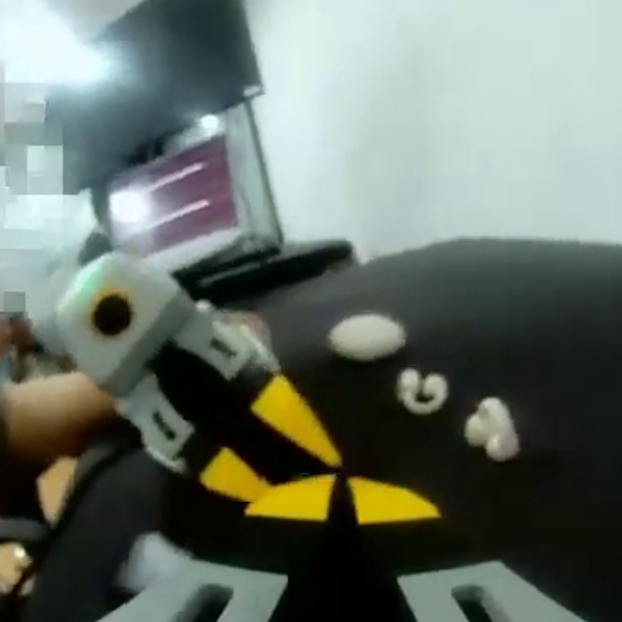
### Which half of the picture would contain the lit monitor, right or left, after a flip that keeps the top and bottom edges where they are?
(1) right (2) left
1

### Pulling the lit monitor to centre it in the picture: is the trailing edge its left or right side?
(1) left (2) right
1

